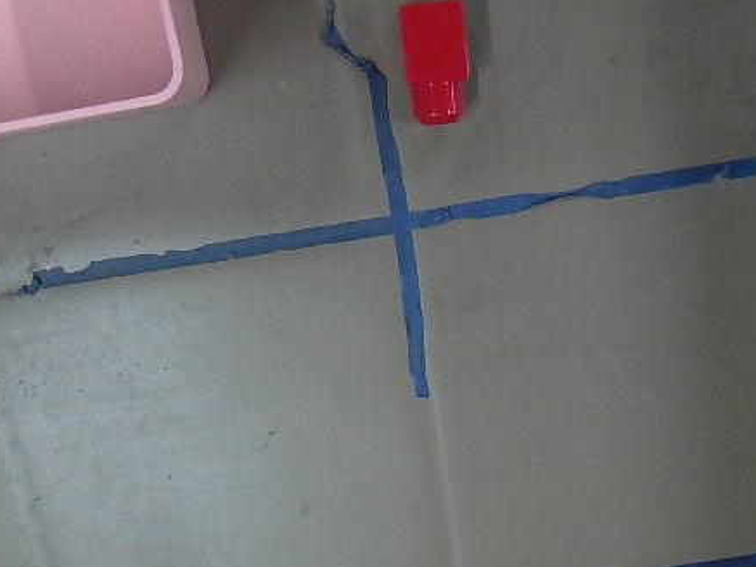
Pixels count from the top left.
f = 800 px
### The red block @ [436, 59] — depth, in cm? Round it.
40 cm.

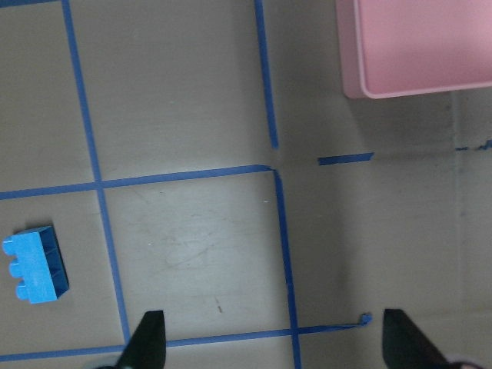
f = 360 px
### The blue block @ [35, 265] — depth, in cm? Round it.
46 cm.

